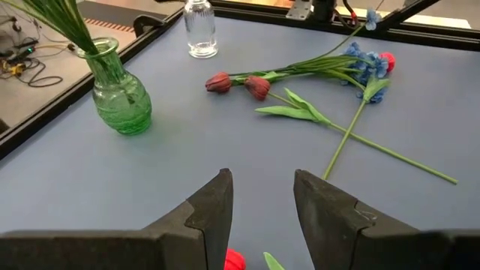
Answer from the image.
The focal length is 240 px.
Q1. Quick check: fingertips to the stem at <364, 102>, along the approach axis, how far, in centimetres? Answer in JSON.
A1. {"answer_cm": 30.0}

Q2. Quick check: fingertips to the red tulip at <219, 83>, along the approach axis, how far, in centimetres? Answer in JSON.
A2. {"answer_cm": 32.9}

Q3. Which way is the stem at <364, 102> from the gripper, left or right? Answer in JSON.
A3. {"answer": "right"}

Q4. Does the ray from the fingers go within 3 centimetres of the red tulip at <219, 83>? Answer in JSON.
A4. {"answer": false}

